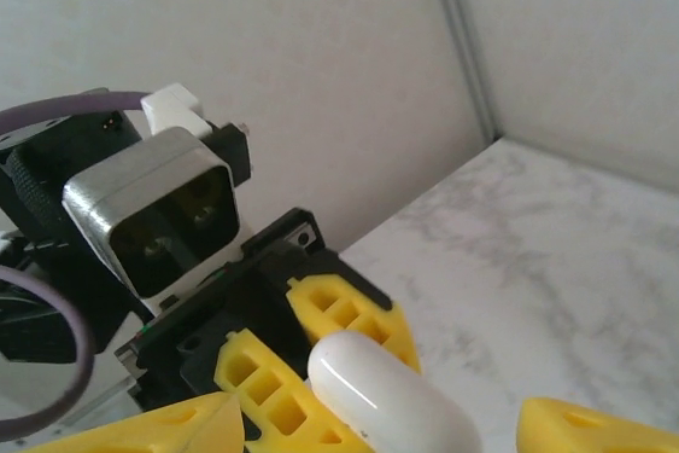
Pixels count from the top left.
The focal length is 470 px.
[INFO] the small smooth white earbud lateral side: right
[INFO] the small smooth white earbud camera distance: 5 inches
